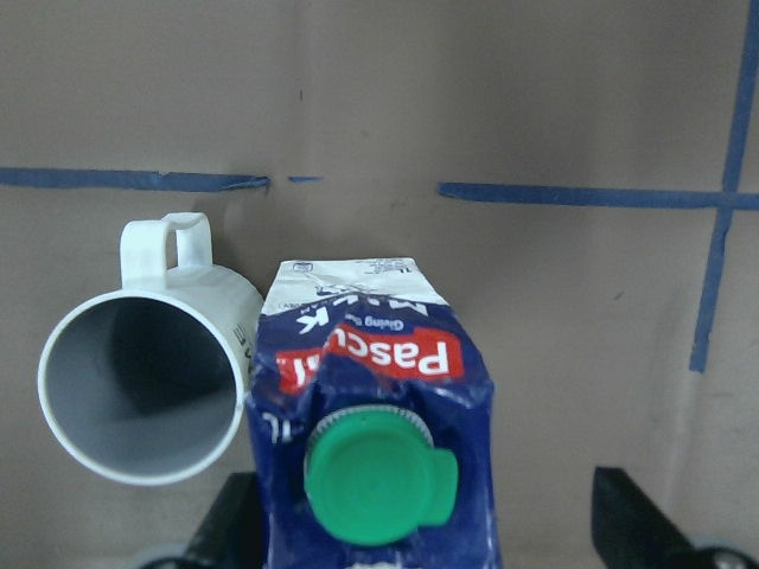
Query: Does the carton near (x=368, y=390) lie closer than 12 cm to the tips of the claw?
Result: Yes
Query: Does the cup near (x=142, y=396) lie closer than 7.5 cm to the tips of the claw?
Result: No
